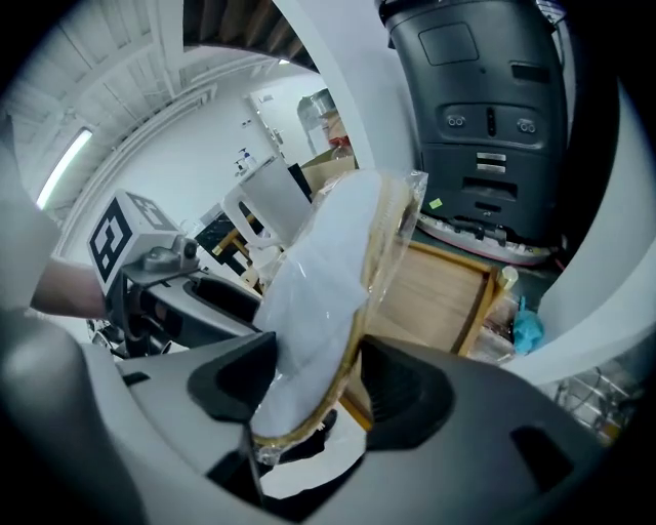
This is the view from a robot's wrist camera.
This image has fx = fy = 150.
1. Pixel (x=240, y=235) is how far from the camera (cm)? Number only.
54.1
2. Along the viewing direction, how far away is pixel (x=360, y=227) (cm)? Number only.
10.0
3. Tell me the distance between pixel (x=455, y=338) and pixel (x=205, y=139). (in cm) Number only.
345.4
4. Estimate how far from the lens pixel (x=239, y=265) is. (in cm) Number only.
60.6
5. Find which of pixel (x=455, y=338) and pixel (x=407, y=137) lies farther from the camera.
pixel (x=407, y=137)
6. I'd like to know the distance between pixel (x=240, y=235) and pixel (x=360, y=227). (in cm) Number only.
55.7
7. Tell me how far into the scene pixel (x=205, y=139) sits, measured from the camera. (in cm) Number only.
181.9
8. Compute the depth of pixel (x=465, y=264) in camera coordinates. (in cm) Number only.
20.1
